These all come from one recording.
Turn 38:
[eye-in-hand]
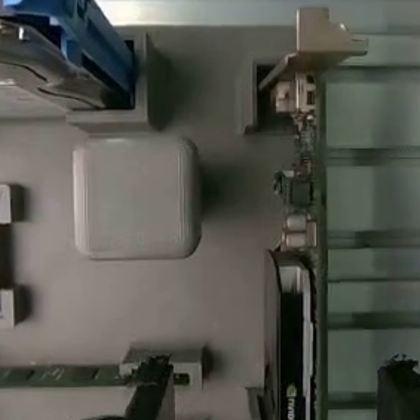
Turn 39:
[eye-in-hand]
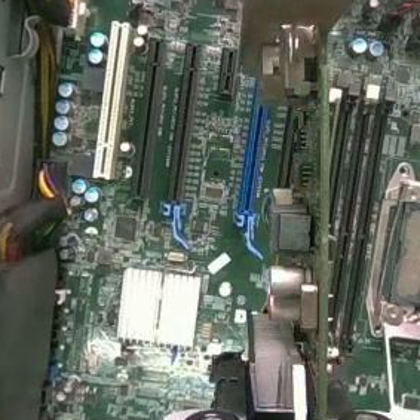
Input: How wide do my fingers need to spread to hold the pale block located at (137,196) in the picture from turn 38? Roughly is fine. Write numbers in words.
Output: Three centimetres.
